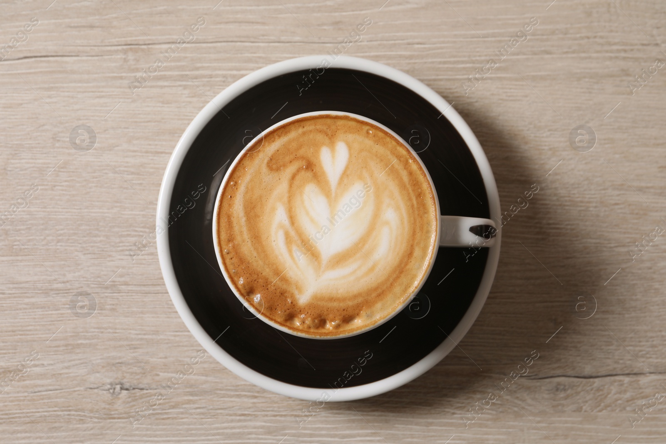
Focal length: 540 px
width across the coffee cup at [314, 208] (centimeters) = 11
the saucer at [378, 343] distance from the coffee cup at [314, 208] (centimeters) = 7
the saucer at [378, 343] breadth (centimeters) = 15
